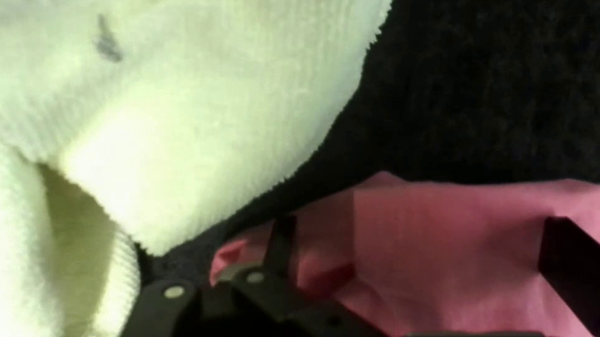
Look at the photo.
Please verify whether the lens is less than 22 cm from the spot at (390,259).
yes
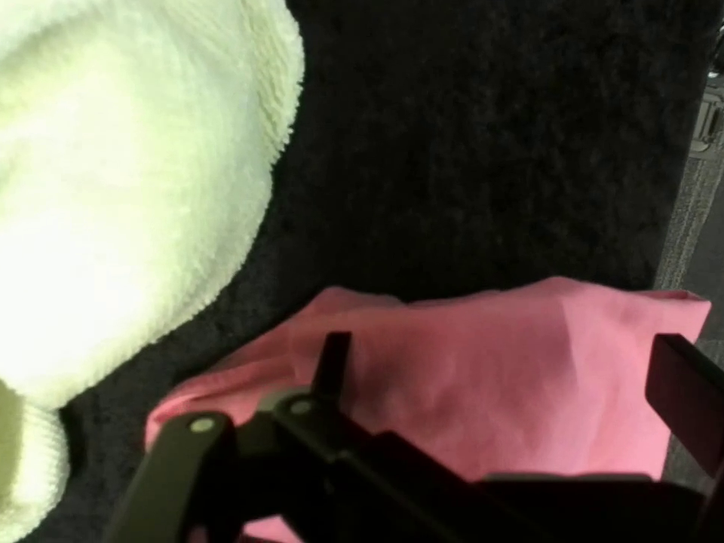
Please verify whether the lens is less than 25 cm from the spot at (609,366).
yes
